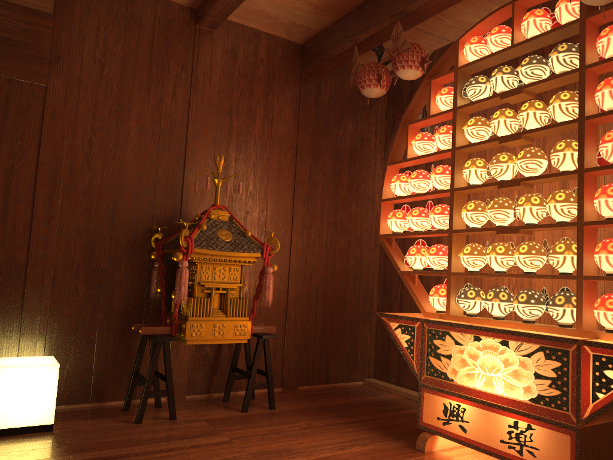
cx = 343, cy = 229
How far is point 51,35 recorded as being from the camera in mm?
3000

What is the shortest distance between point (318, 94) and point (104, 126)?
1561mm

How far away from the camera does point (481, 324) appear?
2548 mm

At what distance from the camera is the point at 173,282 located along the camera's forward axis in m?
3.33

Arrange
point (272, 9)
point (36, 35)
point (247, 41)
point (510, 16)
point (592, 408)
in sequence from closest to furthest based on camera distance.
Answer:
point (592, 408) → point (510, 16) → point (36, 35) → point (272, 9) → point (247, 41)

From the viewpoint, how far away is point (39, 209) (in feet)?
9.59

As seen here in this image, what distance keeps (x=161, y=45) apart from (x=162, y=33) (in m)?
0.08

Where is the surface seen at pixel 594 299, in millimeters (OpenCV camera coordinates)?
(1035, 285, 2180)

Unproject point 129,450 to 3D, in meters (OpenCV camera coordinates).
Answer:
(-0.94, 0.97, 2.33)

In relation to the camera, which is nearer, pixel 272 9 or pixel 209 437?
pixel 209 437

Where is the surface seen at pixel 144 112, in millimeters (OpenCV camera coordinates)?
(-1232, -728, 3275)

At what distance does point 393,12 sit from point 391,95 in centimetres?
129

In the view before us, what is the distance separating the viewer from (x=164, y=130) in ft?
11.0

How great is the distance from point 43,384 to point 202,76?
206cm

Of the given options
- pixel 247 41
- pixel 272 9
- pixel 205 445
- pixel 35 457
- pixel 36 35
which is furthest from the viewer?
pixel 247 41

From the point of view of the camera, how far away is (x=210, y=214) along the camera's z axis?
307 cm

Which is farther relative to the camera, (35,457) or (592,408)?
(35,457)

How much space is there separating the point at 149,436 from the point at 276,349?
1.27 m

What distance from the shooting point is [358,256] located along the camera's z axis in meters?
4.14

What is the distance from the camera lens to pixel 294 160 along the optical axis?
3861mm

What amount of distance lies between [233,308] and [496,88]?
1855 millimetres

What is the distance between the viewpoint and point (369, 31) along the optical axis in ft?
10.6

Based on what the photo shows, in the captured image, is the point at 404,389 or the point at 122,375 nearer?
the point at 122,375
